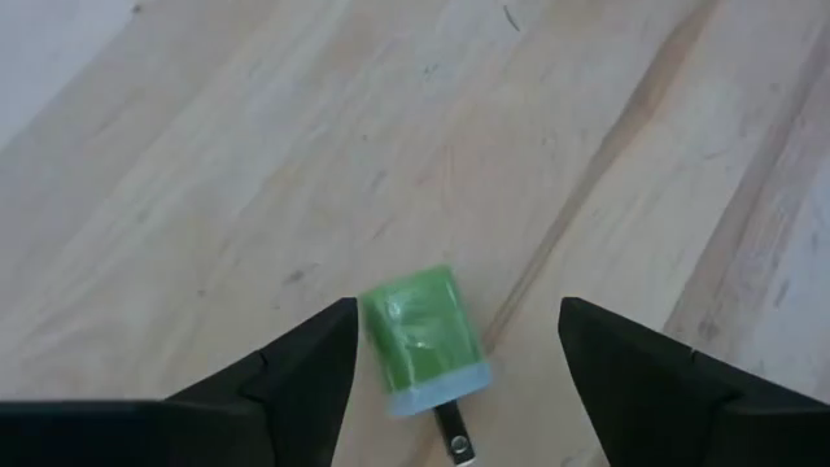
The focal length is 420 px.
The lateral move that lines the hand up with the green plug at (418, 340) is 1.0 centimeters left.
